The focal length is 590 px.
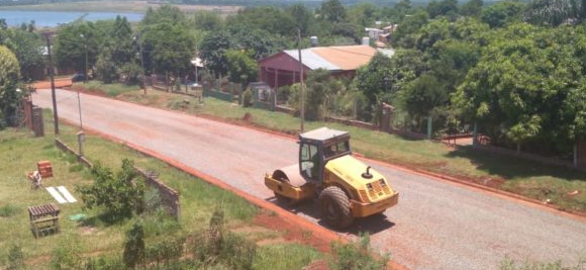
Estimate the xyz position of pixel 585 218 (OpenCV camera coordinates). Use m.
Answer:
(8.31, 2.39, 17.25)

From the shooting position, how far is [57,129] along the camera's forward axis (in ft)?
110

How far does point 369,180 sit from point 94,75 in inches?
2312

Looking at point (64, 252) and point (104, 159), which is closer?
point (64, 252)

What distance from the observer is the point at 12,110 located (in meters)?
40.4

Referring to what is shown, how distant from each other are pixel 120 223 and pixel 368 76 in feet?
70.1

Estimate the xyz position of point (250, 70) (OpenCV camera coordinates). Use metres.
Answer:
(-3.63, -5.44, 50.12)

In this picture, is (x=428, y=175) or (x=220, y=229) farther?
(x=428, y=175)

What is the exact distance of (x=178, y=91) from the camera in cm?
5186

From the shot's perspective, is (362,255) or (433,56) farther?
(433,56)

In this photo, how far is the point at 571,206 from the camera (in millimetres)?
17971

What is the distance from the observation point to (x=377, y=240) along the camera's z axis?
15683 millimetres

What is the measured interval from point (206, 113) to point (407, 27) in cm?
3850

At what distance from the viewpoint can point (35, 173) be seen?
22273 millimetres

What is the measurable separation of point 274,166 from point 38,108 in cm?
1654

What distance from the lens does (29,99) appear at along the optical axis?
134 feet

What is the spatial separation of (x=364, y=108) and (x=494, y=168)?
11928 millimetres

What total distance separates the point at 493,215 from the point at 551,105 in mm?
5240

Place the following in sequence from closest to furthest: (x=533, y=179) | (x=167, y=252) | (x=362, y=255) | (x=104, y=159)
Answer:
(x=362, y=255), (x=167, y=252), (x=533, y=179), (x=104, y=159)

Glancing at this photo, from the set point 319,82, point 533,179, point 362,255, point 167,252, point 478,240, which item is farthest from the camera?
point 319,82

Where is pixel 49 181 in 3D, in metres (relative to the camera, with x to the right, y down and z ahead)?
(-9.57, 1.82, 22.88)

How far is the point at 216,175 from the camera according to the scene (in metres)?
23.0

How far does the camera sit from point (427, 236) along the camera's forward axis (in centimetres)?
1587
